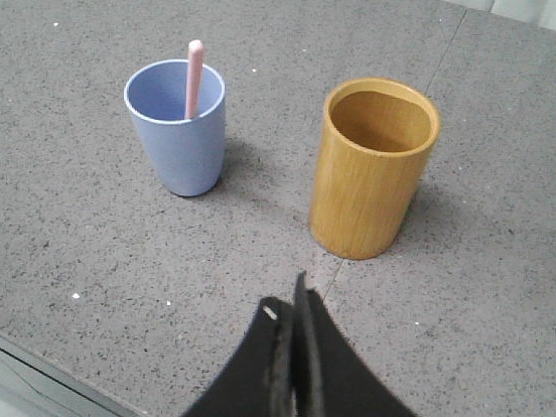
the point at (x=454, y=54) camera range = 0.609 m.
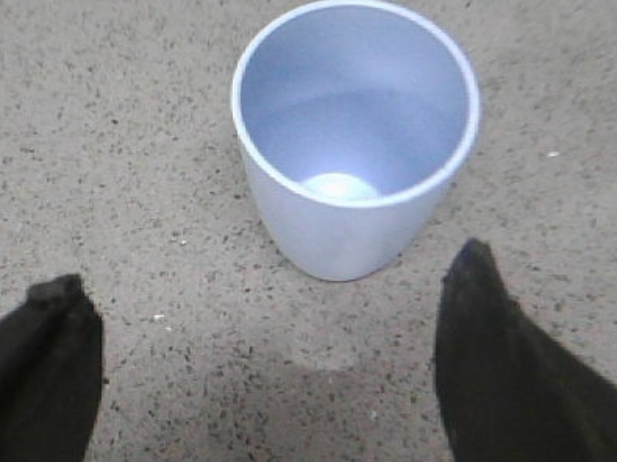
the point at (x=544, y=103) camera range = 0.363 m.
